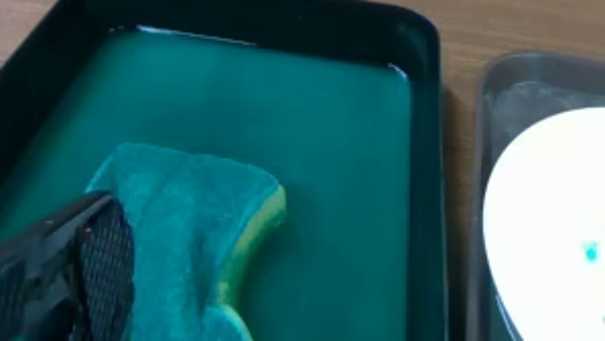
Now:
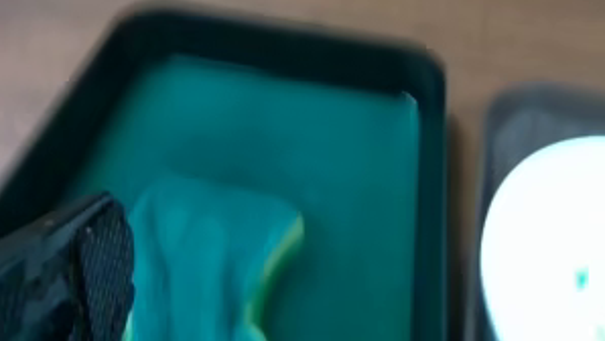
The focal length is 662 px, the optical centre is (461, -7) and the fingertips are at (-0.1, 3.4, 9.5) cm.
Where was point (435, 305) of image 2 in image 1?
[434, 279]
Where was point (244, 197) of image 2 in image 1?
[217, 168]
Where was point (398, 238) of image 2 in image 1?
[390, 211]
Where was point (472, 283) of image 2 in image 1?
[472, 257]
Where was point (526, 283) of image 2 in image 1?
[532, 255]
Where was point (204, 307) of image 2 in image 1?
[171, 281]
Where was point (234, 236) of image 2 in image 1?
[205, 208]
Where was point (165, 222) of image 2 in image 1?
[127, 192]
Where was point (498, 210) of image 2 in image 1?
[498, 180]
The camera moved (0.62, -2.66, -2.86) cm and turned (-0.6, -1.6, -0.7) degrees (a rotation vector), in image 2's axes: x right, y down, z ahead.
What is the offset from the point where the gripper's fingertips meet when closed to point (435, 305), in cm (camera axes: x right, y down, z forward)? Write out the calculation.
Same point in image 1: (434, 279)
Lens distortion: small
With the camera's turn undone = (434, 279) rotated by (0.6, 1.6, 0.7) degrees = (449, 270)
Parallax in y = 270 - 305 = -35 px
Pixels from centre = 270 - (-7) = 277 px
Depth = (focal length * move down - pixels from centre * move ahead) / parallax = (662 * (-2.66) - 277 * (-2.86)) / (-35) = (-1760.92 - (-792.22)) / (-35) = -968.7 / (-35) = 27.7 cm
Right of the camera = (x - centre x) * depth / focal length = (435 - 461) * 27.7 / 662 = -1.1 cm
Down from the camera = (y - centre y) * depth / focal length = (305 - (-7)) * 27.7 / 662 = 13.1 cm
Offset = (right, down, depth) - fingertips = (-1.1, 13.1, 27.7) - (-0.1, 3.4, 9.5) = (-1.0, 9.7, 18.2) cm
Between the fingers? no
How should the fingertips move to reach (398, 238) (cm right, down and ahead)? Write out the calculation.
Same point in image 1: (390, 211)
Lens distortion: small
With the camera's turn undone = (390, 211) rotated by (0.6, 1.6, 0.7) degrees = (406, 202)
Parallax in y = 202 - 238 = -36 px
Pixels from centre = 202 - (-7) = 209 px
Depth = (focal length * move down - pixels from centre * move ahead) / parallax = (662 * (-2.66) - 209 * (-2.86)) / (-36) = (-1760.92 - (-597.74)) / (-36) = -1163.18 / (-36) = 32.3 cm
Right of the camera = (x - centre x) * depth / focal length = (398 - 461) * 32.3 / 662 = -3.1 cm
Down from the camera = (y - centre y) * depth / focal length = (238 - (-7)) * 32.3 / 662 = 12.0 cm
Offset = (right, down, depth) - fingertips = (-3.1, 12.0, 32.3) - (-0.1, 3.4, 9.5) = (-3.0, 8.6, 22.8) cm
Between the fingers? no
